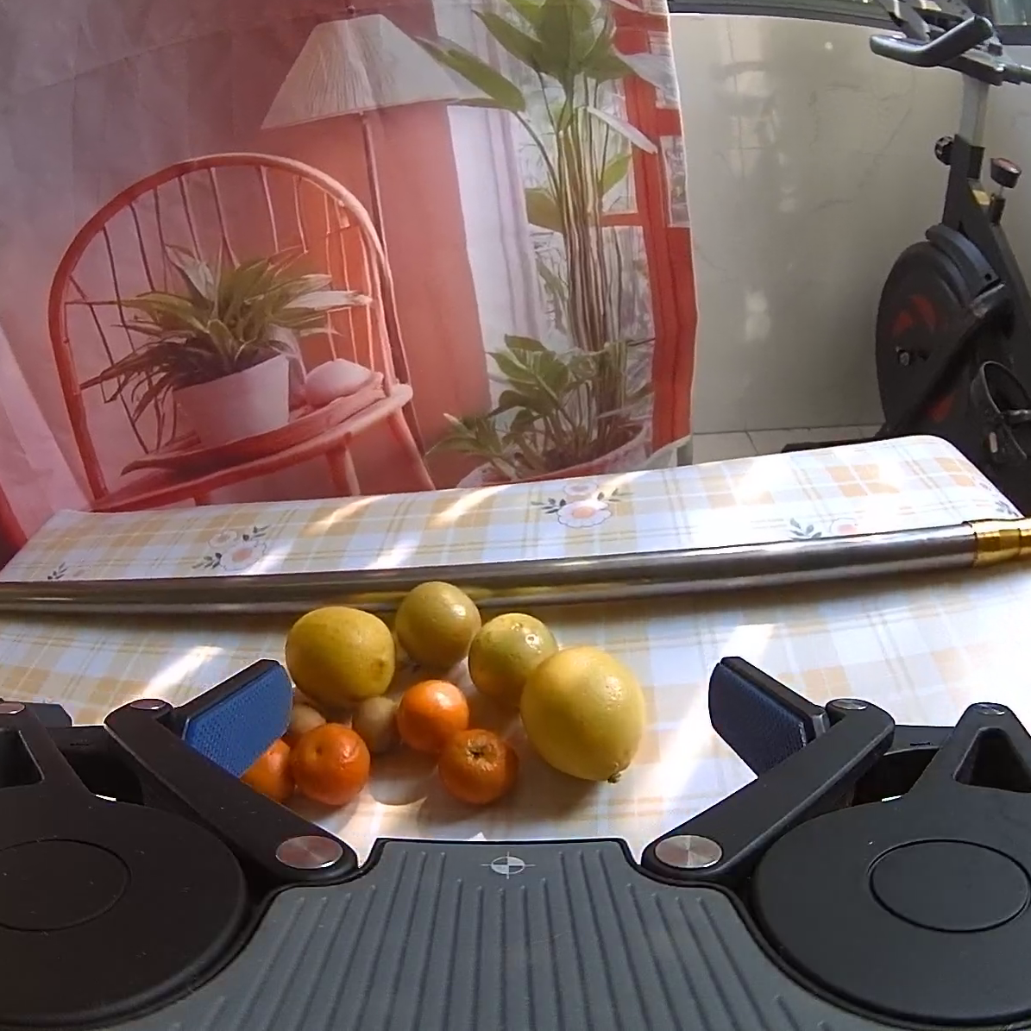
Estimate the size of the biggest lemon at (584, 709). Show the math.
Real span: about 5.6 cm
Opposite edges: (555, 768), (611, 656)
Span in pixels = sqrt((611 - 555)^2 + (768 - 656)^2) = 125 px
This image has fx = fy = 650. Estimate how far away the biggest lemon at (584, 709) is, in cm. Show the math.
Distance from the camera = focal length * real span / span in pixels = 650 * 5.6 / 125 = 29.1 cm
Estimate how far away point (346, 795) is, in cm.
28.0
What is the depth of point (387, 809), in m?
0.285
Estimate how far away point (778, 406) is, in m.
1.437
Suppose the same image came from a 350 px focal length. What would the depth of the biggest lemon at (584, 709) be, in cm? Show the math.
Distance from the camera = focal length * real span / span in pixels = 350 * 5.6 / 125 = 15.7 cm
